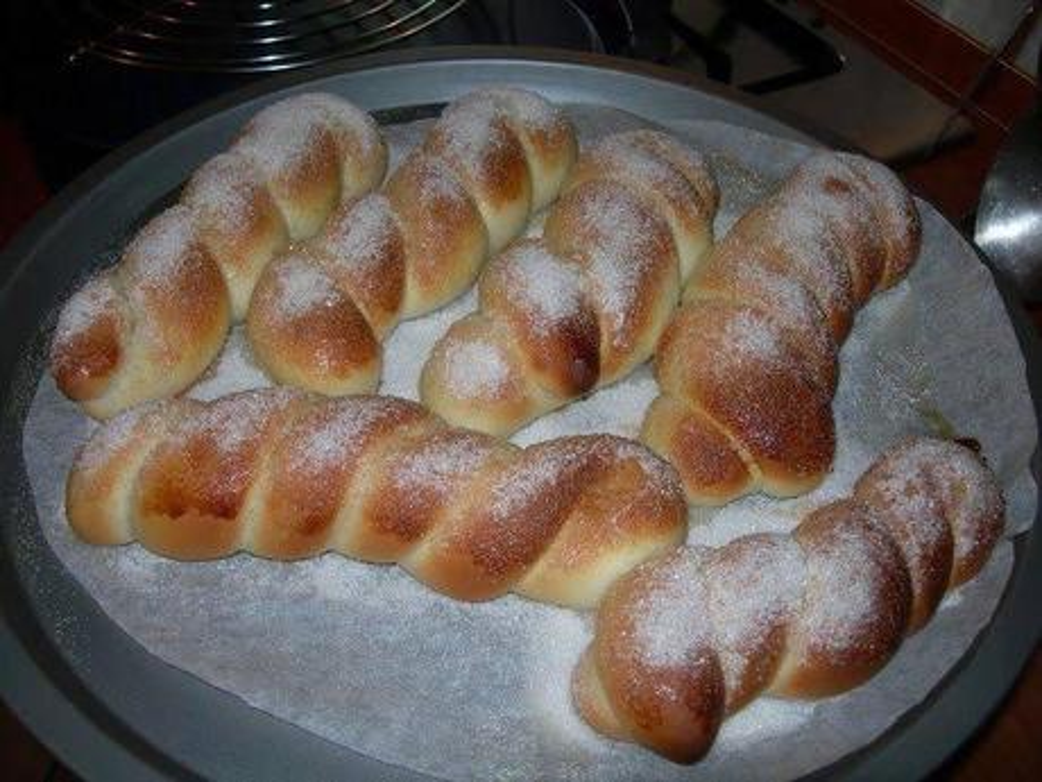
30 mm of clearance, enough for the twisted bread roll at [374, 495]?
No.
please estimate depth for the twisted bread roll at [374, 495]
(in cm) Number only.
49.6
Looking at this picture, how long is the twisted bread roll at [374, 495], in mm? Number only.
185
